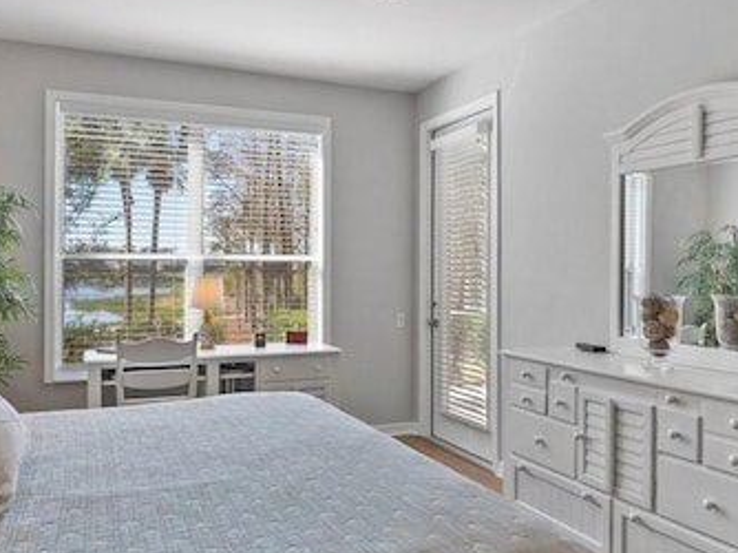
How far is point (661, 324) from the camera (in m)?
2.783
